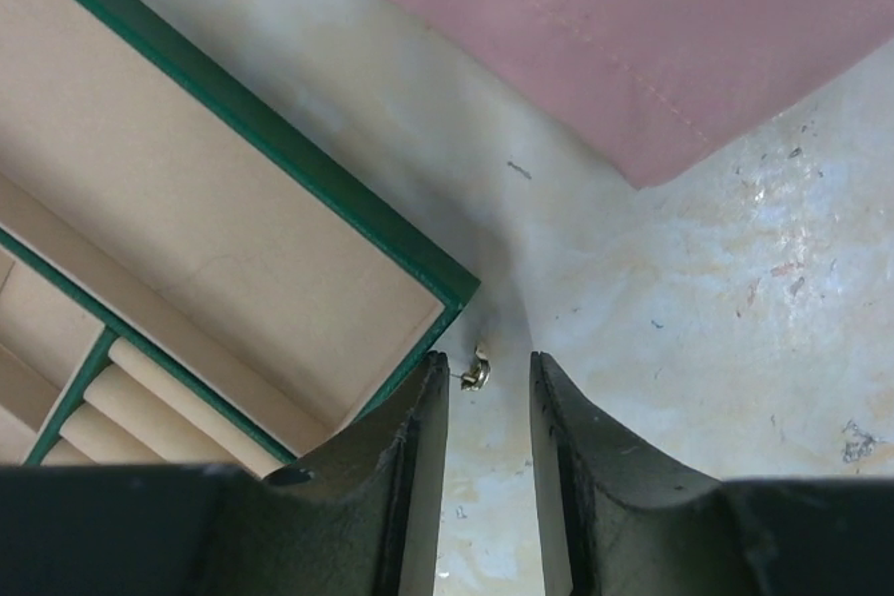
What side-to-side motion aligns the claw with the pink cloth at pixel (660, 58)?
Around 1.4 in to the right.
What is the projected distance from the fingertips to the pink cloth along the approach direction?
Approx. 1.3 in.
